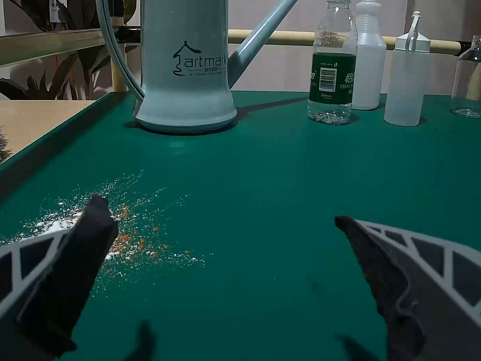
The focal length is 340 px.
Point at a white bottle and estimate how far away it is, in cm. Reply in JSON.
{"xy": [409, 60], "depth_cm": 44.8}
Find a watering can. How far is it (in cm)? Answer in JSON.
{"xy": [188, 72], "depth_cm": 39.8}
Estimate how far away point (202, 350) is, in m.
0.136
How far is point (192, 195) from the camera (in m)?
0.268
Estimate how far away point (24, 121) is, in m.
0.524
